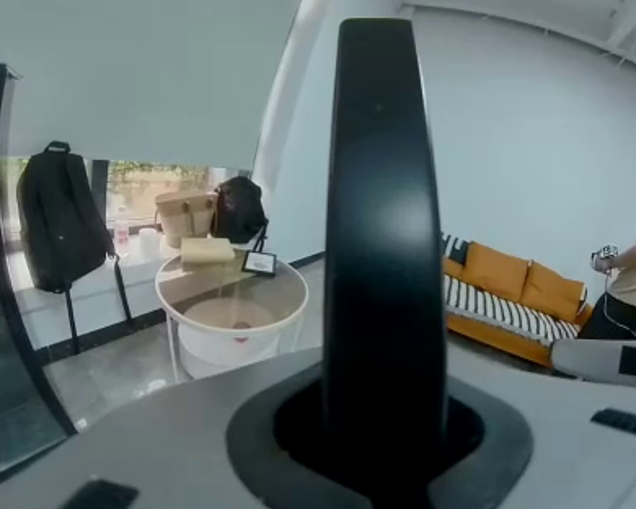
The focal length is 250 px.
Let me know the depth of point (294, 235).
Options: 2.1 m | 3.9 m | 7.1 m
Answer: 2.1 m
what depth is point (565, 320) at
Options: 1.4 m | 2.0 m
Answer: 1.4 m
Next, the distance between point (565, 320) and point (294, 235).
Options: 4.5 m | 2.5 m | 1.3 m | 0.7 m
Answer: 2.5 m
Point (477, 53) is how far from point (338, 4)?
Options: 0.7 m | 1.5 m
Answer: 1.5 m
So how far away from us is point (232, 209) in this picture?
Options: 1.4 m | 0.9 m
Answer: 1.4 m
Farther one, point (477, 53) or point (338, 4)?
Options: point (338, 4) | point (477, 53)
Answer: point (477, 53)
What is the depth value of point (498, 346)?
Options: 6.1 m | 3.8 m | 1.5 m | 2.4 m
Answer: 1.5 m
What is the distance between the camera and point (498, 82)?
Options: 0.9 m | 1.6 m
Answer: 1.6 m
